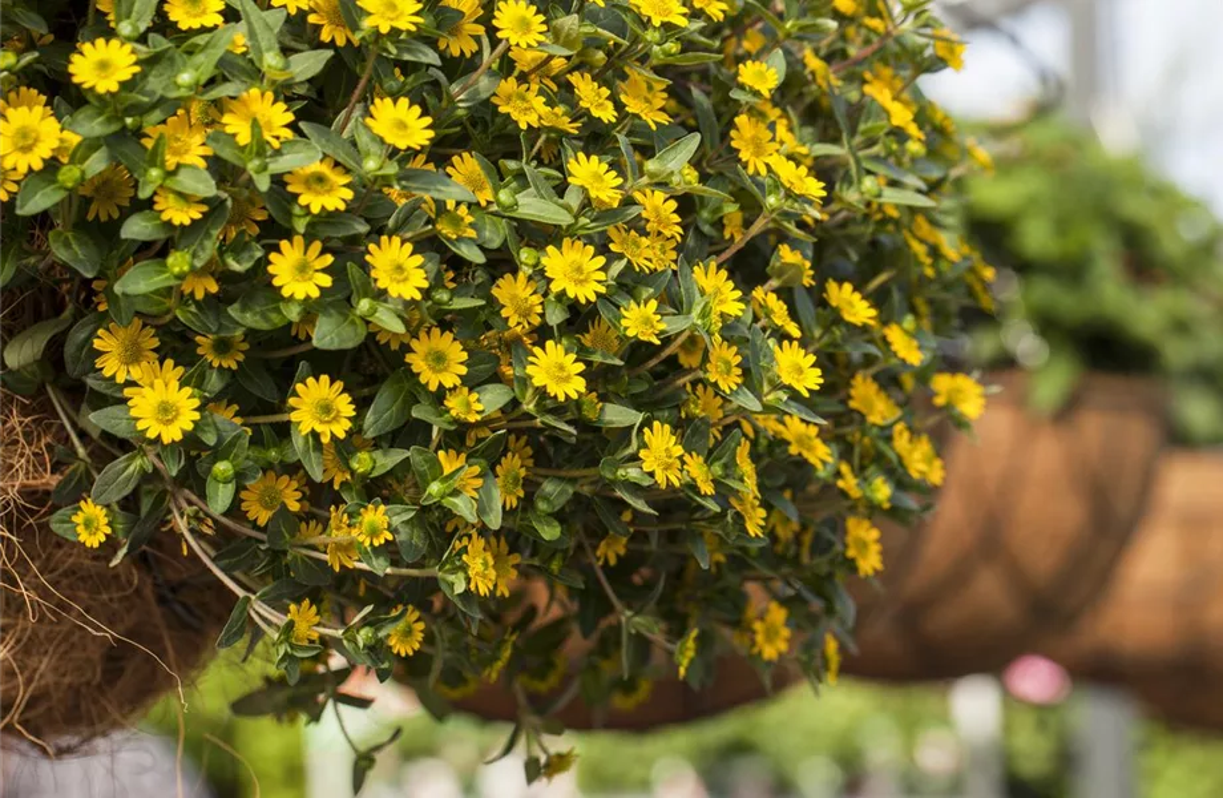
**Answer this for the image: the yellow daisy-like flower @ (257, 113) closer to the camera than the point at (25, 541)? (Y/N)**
Y.

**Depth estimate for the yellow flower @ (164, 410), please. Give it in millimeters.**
630

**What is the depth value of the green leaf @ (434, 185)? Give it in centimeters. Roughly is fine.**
62

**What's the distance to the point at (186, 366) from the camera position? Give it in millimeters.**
652

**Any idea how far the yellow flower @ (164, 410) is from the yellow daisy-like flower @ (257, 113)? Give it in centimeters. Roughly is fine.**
9

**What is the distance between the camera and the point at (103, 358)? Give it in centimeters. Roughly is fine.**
64

